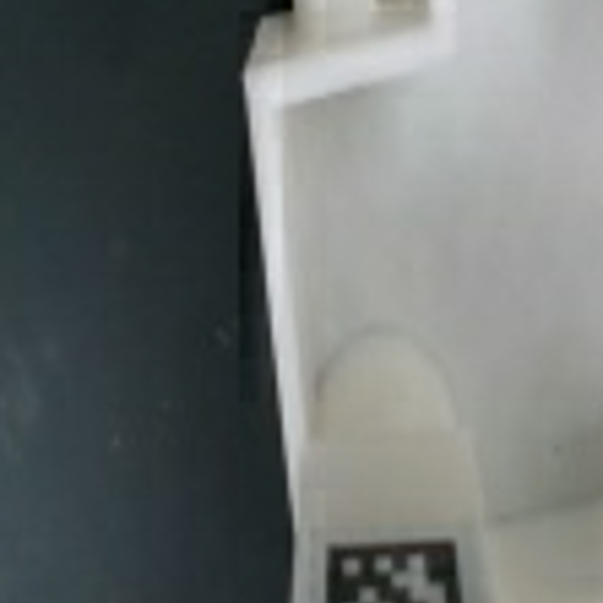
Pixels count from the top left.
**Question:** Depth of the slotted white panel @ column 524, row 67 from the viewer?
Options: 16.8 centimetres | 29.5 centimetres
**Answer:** 16.8 centimetres

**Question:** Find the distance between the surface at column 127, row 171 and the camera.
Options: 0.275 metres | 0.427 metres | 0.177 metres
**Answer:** 0.177 metres

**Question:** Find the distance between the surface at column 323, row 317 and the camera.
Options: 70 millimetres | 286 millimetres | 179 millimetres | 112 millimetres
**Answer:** 179 millimetres

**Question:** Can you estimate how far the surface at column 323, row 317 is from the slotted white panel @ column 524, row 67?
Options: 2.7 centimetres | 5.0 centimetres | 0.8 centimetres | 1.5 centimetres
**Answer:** 5.0 centimetres

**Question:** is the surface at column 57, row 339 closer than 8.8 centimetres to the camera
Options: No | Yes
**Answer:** No

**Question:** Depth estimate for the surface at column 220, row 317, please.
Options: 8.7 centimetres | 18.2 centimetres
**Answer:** 18.2 centimetres

